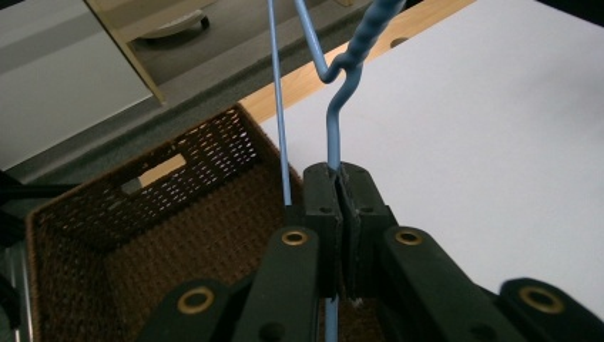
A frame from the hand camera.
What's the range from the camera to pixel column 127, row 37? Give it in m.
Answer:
Around 1.244 m
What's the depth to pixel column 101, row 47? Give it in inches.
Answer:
Around 46.9 in
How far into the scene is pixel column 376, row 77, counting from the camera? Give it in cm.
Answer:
Around 53.6 cm
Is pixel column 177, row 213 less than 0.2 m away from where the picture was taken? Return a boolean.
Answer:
False
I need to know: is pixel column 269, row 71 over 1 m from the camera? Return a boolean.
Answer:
True
